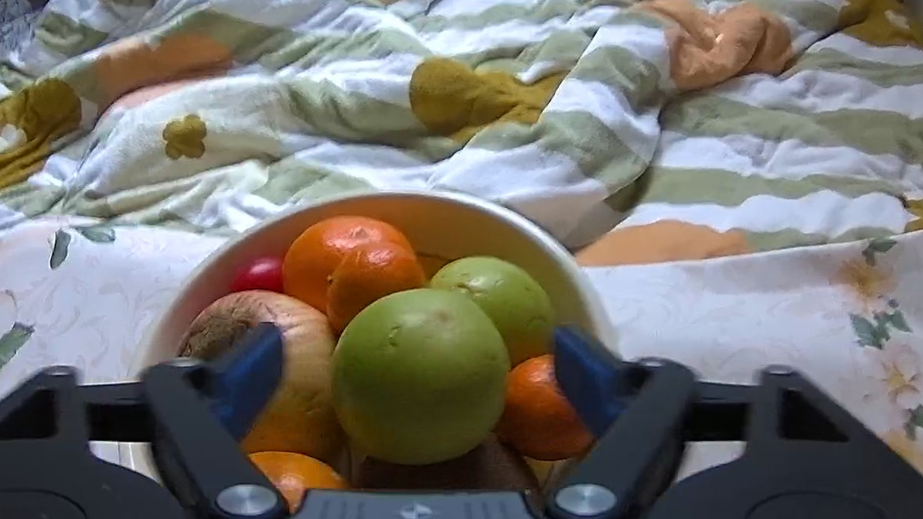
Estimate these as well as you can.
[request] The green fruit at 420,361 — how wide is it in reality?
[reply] 4.8cm
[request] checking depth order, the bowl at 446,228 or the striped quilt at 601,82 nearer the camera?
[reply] the bowl
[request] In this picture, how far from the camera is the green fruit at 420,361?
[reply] 14.3cm
